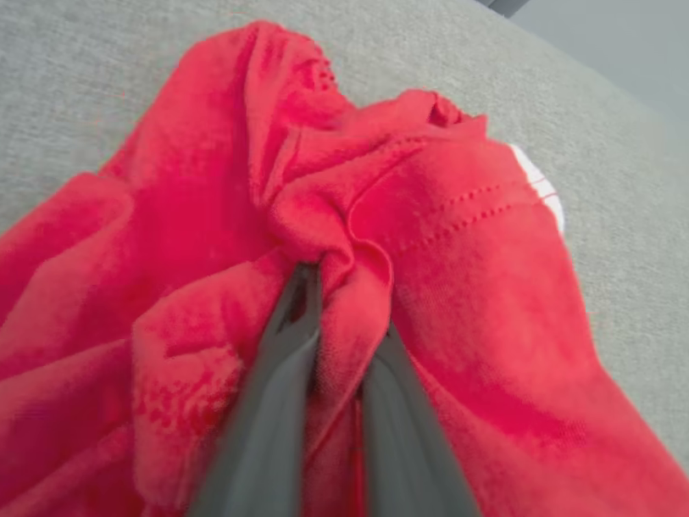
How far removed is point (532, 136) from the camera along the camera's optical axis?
0.183 meters

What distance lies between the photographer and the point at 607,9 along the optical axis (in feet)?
1.814

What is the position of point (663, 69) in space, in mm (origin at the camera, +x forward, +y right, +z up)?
(655, 497, 294)

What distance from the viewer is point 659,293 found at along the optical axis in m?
0.206

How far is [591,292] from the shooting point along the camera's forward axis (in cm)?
17.9

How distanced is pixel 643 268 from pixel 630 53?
598mm

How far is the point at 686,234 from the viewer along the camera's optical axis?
0.234 m

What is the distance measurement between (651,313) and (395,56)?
165 millimetres

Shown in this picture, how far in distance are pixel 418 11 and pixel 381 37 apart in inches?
1.08

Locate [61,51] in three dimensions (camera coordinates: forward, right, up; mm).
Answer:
(97, -72, 53)

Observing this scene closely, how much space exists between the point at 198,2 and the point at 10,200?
0.079 meters

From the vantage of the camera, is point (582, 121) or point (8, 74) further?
point (582, 121)

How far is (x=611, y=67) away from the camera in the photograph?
65.7 cm

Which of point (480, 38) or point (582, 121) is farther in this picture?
point (582, 121)

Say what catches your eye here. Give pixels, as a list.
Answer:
- red garment (111, 315)

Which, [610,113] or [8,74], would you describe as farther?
[610,113]

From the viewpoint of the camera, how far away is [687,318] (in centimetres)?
21.5

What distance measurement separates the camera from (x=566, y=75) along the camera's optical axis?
8.33 inches
